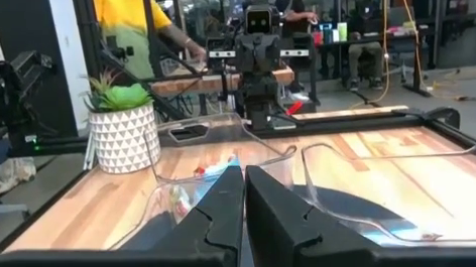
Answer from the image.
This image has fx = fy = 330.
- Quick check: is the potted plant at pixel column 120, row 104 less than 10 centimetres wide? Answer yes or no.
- no
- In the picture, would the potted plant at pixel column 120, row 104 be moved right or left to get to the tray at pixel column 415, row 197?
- right
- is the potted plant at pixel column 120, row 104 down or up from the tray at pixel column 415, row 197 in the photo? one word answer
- up
